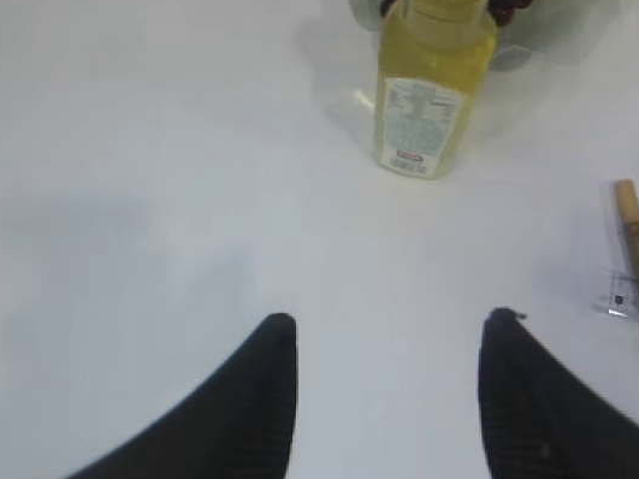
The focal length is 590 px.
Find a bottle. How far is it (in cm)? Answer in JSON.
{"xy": [438, 42], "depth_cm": 29.4}
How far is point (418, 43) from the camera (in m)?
0.30
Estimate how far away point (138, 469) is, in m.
0.07
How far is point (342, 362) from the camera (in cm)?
38.0
